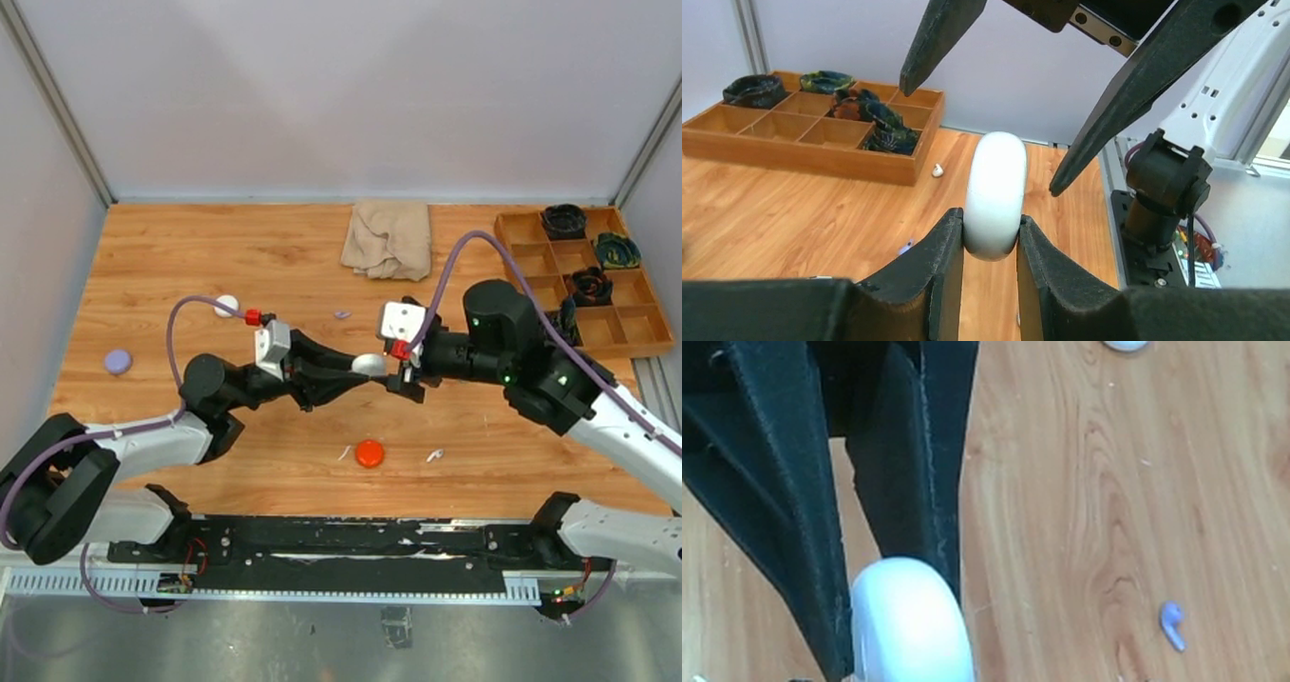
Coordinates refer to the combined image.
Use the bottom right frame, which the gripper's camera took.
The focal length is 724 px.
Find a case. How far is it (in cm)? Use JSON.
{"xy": [913, 660], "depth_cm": 15.3}
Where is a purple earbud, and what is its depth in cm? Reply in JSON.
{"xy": [1171, 624], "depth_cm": 49.0}
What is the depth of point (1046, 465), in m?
0.494
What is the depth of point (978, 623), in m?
0.446
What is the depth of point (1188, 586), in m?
0.508
